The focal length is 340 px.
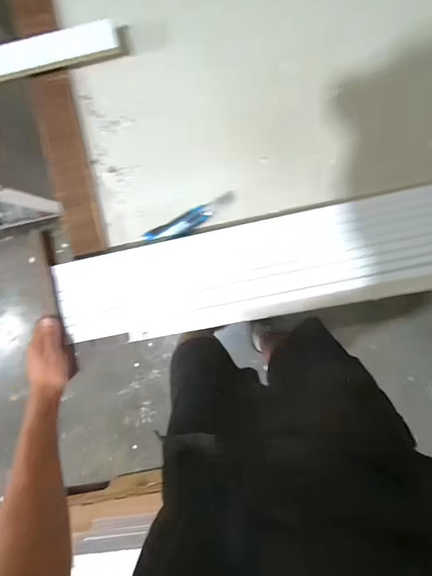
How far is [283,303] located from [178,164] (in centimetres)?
33.2

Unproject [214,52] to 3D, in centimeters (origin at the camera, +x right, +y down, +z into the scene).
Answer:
(-0.2, -40.9, 58.6)

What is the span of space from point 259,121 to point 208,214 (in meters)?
0.194

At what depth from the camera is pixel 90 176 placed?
2.000 ft

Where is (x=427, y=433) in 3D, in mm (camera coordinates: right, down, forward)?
(885, 610, 1416)

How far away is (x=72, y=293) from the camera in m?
0.599

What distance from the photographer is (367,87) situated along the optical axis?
515 millimetres

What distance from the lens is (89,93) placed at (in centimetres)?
60.2

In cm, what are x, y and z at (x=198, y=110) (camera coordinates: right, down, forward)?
(-3.3, -32.7, 62.1)

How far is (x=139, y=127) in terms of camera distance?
628mm

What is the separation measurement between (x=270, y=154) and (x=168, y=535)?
0.606 metres

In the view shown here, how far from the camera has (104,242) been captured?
0.632 m

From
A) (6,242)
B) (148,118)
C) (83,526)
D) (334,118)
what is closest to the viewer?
(334,118)

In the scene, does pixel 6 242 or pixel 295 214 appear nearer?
pixel 295 214

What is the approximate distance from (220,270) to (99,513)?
130.3 centimetres

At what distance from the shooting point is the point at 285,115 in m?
0.600

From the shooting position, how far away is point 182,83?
1.997 ft

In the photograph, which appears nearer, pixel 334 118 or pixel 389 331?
pixel 334 118

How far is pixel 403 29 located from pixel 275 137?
0.754 feet

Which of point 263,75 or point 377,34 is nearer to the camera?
point 377,34

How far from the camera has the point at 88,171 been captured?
1.991 feet

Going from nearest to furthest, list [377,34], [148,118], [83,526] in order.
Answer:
1. [377,34]
2. [148,118]
3. [83,526]

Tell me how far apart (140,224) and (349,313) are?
111.9 cm
